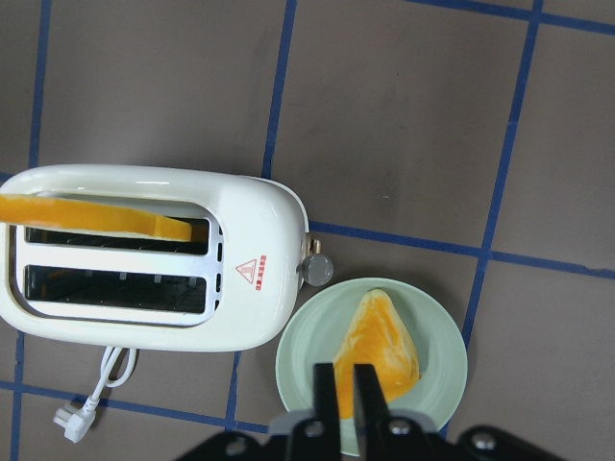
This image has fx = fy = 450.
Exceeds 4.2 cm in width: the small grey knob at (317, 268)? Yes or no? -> no
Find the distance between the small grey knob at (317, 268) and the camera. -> 33.2 cm
